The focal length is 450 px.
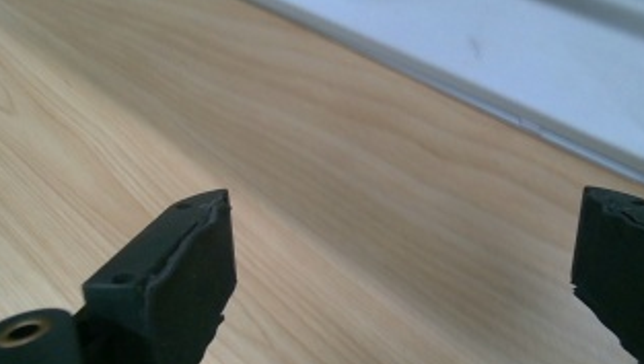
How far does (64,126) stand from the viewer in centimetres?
24.4

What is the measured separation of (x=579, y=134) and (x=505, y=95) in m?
0.036

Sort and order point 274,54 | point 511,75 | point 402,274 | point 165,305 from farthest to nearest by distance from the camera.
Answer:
point 274,54, point 511,75, point 402,274, point 165,305

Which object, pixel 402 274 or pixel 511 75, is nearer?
pixel 402 274

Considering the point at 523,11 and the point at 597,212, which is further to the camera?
the point at 523,11

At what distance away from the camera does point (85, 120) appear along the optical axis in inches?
9.61

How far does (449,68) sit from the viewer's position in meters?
0.206

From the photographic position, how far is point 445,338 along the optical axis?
6.30 inches

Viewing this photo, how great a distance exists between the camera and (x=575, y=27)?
207 mm

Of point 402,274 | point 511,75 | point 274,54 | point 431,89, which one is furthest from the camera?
point 274,54

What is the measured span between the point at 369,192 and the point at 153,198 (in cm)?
9.9

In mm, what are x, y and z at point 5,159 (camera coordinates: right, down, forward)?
(-157, -11, 238)

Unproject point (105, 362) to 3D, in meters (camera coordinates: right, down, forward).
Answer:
(-0.030, 0.026, 0.066)

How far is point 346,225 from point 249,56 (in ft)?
0.390

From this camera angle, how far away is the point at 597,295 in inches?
3.31

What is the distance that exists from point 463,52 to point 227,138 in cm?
12.2

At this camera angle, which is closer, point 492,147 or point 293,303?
point 293,303

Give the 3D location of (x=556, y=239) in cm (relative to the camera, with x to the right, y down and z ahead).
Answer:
(9.5, 2.3, 17.2)

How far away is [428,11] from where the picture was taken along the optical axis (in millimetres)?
228

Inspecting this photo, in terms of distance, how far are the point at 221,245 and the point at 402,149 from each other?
0.131 meters

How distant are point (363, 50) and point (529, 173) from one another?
4.21 inches

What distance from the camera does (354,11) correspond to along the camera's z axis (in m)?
0.236

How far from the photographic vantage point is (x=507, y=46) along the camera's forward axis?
0.207m
